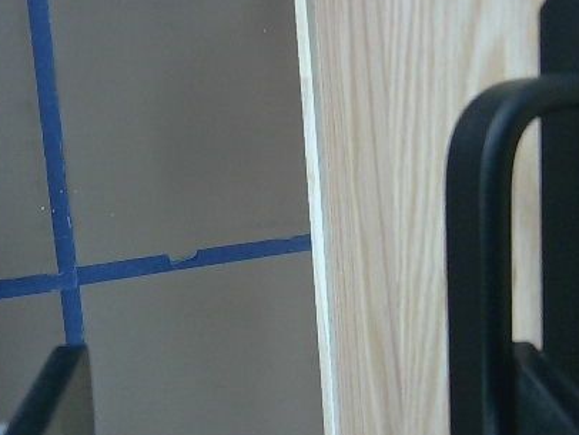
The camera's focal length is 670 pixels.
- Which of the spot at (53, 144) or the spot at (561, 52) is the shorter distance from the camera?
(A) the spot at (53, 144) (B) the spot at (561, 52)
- (B)
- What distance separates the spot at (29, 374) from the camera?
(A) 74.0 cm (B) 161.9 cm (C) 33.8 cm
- (C)
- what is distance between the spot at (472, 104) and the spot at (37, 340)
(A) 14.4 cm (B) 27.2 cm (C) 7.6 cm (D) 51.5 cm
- (B)
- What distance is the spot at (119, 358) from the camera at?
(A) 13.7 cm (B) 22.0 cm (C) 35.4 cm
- (C)
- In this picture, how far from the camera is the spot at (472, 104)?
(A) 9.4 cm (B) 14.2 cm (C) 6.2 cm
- (B)
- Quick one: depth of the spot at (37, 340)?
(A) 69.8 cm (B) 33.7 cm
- (B)
